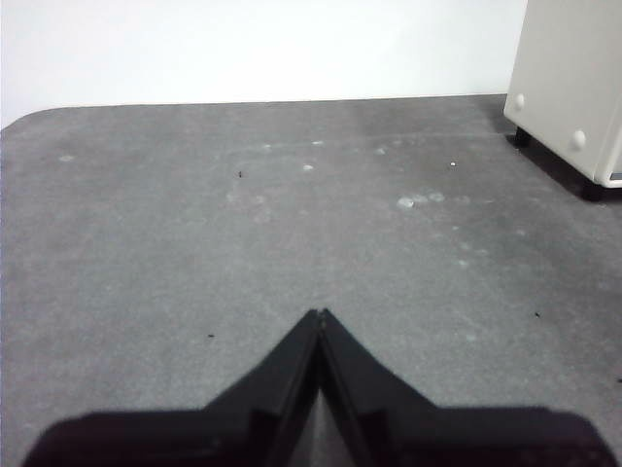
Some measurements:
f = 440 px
> Camera distance of point (89, 247)? Roughly is fine. Write numbers in words.
thirty-seven centimetres
> How far away from the viewer does point (448, 366) sit? Roughly is fine. Write numbers in words.
twenty-six centimetres
> Along the viewing direction, how far away is point (141, 200)? Roughly is fine. Write numbers in words.
forty-three centimetres
> Give the depth of point (22, 258) relative to the camera. Roughly is fine. Write numbers in words.
thirty-six centimetres
> Quick sanity check: point (570, 98) more than 100 centimetres out from the camera?
no
> Find the distance between point (357, 380) and the camera. Roughly is fine. Write numbers in words.
nine centimetres
